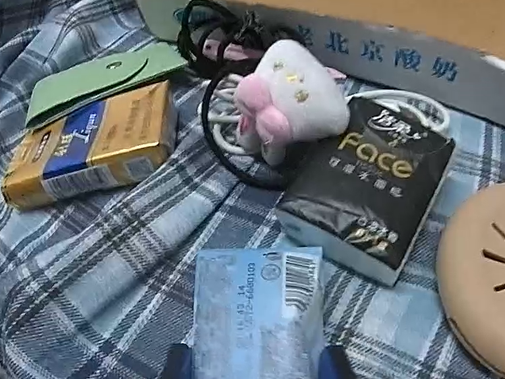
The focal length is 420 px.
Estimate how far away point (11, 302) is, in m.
0.137
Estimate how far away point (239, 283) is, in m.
0.122
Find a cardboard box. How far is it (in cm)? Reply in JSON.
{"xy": [439, 13], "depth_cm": 23.2}
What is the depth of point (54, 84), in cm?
23.0
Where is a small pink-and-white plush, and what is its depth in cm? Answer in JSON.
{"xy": [288, 102], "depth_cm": 14.7}
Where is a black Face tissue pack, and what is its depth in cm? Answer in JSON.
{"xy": [363, 190], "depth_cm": 14.0}
